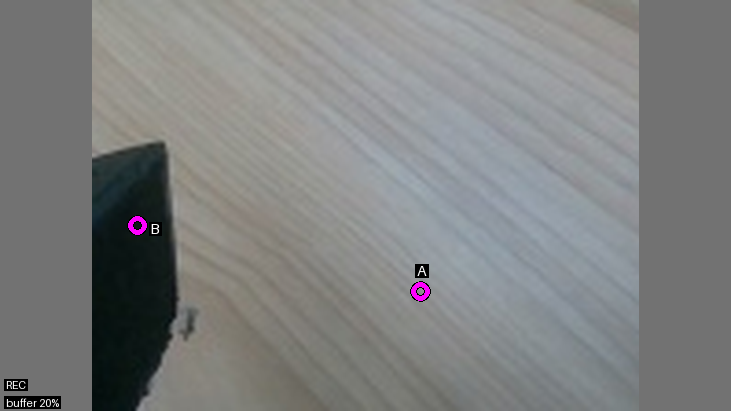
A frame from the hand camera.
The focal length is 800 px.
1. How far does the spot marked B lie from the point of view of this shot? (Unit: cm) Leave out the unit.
8.4
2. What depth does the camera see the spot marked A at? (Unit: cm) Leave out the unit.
15.2
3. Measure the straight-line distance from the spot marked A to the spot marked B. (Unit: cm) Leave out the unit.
7.7
